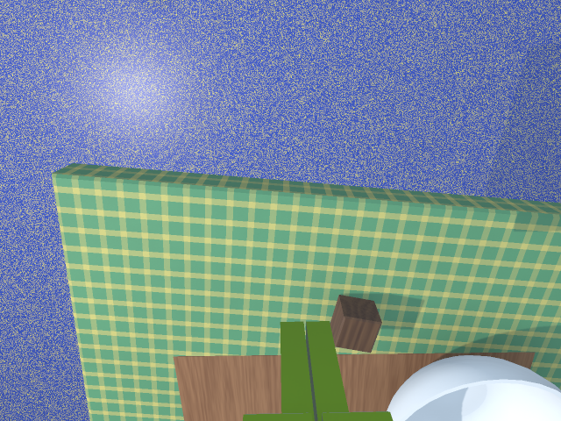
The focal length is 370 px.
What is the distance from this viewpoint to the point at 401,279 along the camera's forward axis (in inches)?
10.18

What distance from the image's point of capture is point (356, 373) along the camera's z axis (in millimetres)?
291

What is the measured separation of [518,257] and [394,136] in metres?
0.706

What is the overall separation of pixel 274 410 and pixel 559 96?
97.4 cm

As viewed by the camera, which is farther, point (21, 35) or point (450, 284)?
point (21, 35)

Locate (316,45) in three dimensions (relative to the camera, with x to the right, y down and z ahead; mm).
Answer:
(80, -374, 838)

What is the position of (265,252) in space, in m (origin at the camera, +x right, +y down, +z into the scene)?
(-0.010, 0.028, 0.252)

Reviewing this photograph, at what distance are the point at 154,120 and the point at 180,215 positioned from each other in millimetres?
740

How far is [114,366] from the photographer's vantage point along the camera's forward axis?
0.956ft

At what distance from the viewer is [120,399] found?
30.5 cm

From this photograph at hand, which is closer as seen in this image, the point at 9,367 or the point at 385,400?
the point at 385,400

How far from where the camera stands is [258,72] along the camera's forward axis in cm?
86.1

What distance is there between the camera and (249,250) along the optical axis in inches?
9.90

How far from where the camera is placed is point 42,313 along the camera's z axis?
1126 millimetres

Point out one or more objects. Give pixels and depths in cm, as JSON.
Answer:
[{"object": "bowl", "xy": [476, 397], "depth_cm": 29.3}, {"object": "block", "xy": [355, 324], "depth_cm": 24.2}]

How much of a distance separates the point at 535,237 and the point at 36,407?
158.5cm

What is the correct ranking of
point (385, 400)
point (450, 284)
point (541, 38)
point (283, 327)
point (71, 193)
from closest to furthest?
point (283, 327) < point (71, 193) < point (450, 284) < point (385, 400) < point (541, 38)

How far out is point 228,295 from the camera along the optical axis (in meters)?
0.265
